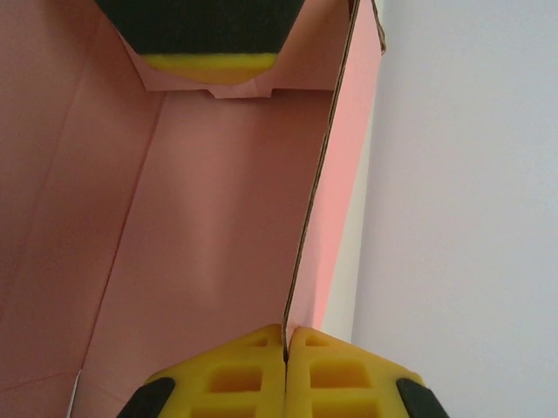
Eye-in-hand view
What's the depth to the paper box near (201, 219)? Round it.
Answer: Estimated at 17 centimetres.
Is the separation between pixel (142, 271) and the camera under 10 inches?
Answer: Yep
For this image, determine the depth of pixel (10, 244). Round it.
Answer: Looks like 12 centimetres.
